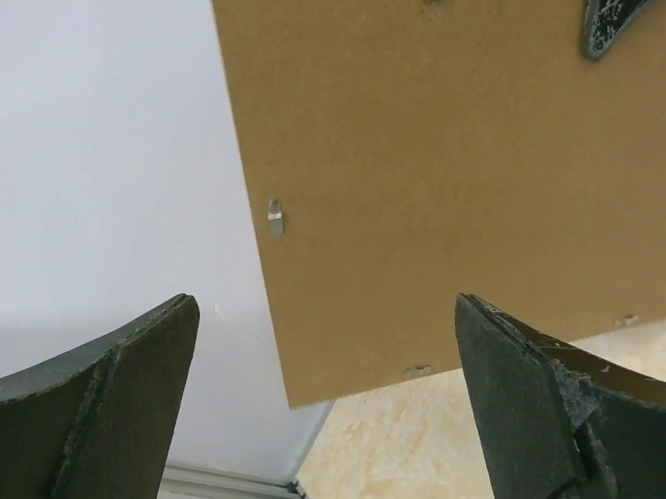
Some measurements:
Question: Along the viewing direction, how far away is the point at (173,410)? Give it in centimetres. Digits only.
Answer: 12.7

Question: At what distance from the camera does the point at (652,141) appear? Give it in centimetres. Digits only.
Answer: 28.7

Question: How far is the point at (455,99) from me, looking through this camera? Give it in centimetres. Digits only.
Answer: 23.7

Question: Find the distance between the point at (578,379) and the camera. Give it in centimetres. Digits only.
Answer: 8.2

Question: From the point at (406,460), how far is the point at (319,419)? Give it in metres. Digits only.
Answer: 0.204

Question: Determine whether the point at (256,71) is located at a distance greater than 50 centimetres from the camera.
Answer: nope

